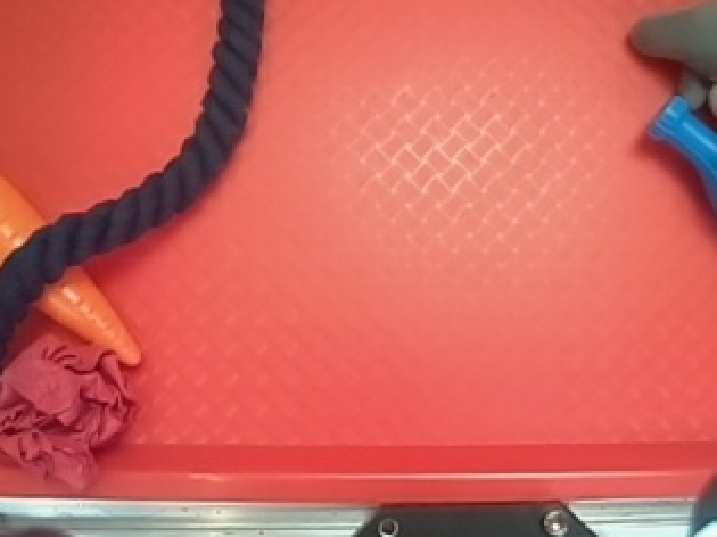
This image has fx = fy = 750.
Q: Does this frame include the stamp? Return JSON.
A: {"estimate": false}
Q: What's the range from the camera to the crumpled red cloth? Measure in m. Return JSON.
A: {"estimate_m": 0.296}
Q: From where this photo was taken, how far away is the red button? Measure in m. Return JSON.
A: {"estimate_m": null}
